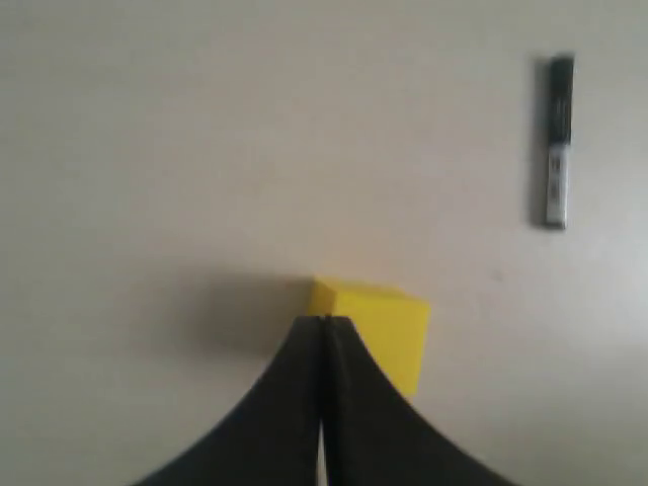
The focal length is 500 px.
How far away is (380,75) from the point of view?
36.0 centimetres

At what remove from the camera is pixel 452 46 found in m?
0.376

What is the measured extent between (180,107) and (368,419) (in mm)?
286

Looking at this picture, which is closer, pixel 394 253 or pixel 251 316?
pixel 251 316

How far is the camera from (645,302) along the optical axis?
0.414 meters

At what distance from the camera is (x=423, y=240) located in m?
0.364

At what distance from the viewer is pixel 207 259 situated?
324 millimetres

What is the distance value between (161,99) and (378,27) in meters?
0.161

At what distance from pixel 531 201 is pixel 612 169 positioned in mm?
80

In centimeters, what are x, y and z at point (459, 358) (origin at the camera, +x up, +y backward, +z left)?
(-10.2, -37.1, -10.1)

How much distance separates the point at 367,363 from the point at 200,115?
26.7 cm

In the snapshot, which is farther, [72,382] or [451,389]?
[451,389]

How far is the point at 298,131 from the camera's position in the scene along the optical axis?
13.48 inches

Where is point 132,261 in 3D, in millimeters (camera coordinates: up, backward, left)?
(-26, -312, 118)

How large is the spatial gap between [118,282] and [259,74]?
0.163m

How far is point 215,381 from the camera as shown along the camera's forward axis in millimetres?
324

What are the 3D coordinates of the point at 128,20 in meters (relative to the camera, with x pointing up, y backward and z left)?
(0.127, -0.319, 0.123)

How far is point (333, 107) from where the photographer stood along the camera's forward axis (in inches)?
13.77

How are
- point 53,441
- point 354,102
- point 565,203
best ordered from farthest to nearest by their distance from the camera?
point 565,203 > point 354,102 > point 53,441

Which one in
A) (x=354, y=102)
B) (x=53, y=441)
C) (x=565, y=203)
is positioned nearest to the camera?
(x=53, y=441)

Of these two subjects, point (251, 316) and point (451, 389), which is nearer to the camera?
point (251, 316)

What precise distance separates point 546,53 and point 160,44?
290 millimetres

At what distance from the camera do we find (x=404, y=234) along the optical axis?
14.19 inches
